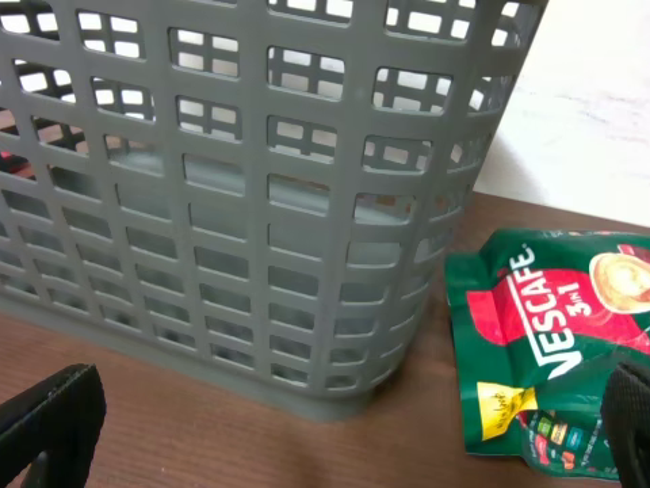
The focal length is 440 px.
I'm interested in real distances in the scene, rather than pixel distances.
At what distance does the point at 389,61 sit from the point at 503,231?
0.958 feet

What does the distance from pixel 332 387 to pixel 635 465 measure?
0.609 feet

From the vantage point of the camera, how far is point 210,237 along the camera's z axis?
19.5cm

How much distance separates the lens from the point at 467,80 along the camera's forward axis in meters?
0.134

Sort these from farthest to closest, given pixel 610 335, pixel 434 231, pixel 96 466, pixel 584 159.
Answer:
pixel 584 159, pixel 610 335, pixel 96 466, pixel 434 231

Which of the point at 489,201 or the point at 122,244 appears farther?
the point at 489,201

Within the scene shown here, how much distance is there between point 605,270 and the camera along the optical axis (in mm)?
293

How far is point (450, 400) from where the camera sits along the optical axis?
0.969 feet

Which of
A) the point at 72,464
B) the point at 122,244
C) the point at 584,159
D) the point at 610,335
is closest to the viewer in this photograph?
the point at 72,464

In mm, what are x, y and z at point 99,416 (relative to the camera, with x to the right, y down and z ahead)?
(-48, 37, 98)

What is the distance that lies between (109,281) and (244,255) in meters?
0.095

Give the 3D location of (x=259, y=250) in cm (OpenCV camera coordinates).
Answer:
(-2.7, 0.3, 19.1)

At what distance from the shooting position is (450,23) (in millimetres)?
342

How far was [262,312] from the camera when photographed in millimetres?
219

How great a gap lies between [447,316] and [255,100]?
0.901 ft

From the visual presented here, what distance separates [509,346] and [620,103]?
1.249ft

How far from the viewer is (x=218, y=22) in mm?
141

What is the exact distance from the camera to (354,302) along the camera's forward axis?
0.662 feet

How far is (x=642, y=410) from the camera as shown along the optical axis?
7.7cm

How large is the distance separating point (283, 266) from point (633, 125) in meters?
0.525

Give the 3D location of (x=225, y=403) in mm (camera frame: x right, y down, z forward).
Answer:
(-62, 100, 282)

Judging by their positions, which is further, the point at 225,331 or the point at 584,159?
the point at 584,159

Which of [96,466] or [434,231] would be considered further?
[96,466]
